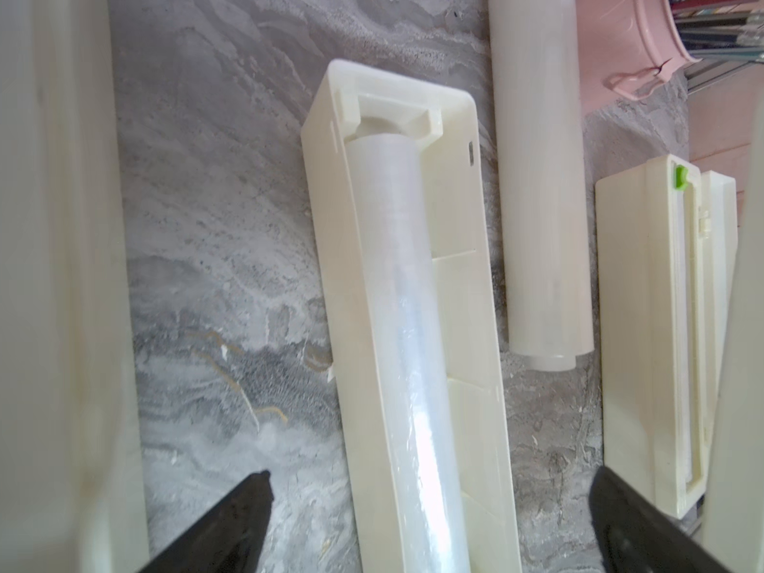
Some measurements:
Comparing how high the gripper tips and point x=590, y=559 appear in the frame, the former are higher.
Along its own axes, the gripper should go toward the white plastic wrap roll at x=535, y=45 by 8 centimetres to the right and 14 centimetres up.
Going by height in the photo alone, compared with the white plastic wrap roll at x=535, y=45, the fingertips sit lower.
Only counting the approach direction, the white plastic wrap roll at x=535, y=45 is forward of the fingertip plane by 24 centimetres.
